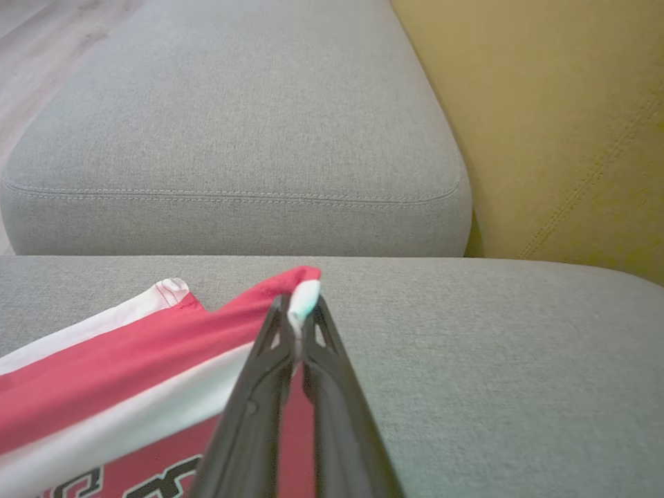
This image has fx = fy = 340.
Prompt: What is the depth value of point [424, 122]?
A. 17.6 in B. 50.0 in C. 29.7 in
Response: A

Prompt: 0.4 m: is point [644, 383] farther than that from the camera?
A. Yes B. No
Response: B

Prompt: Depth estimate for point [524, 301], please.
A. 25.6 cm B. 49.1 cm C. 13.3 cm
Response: A

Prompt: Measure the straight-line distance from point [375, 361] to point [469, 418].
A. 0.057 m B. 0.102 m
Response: A

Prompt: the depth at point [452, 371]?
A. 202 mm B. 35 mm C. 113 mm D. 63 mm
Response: A

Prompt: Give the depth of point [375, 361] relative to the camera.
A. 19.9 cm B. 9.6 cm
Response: A

